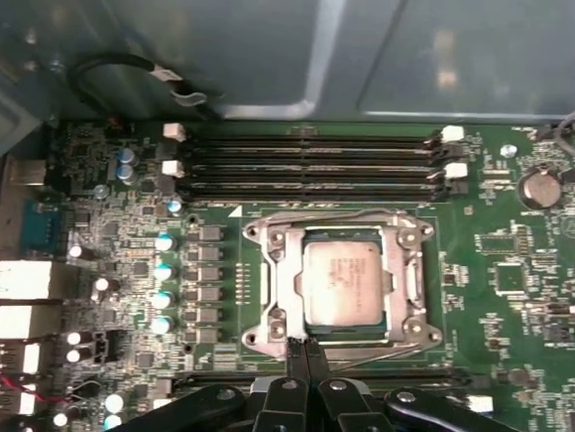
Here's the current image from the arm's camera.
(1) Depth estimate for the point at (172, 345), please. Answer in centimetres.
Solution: 19.9 cm
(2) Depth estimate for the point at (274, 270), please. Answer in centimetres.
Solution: 20.5 cm
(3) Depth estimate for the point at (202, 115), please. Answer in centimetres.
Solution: 22.4 cm
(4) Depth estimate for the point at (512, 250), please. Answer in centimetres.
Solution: 21.7 cm
